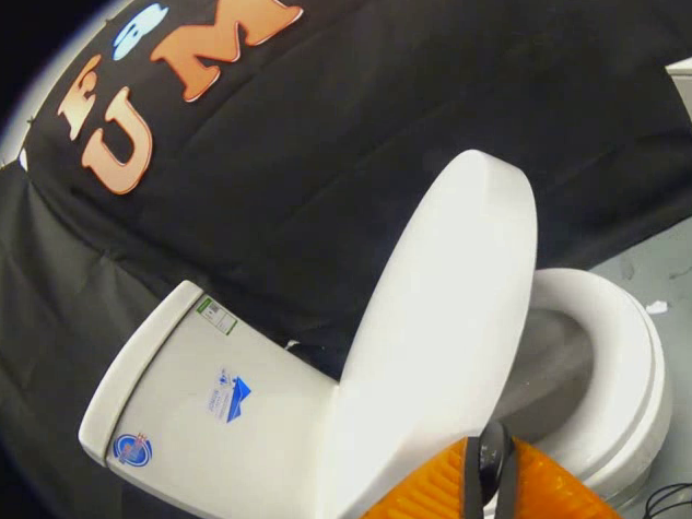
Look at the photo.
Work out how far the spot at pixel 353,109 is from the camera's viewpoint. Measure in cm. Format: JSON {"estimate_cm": 93.4}
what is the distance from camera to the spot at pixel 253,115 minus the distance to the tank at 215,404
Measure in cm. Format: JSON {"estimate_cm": 49.8}
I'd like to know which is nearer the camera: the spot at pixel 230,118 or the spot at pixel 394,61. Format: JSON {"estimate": "spot at pixel 394,61"}
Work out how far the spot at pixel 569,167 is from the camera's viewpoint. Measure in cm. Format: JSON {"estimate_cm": 91.2}
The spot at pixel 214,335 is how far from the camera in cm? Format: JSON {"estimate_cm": 57.1}
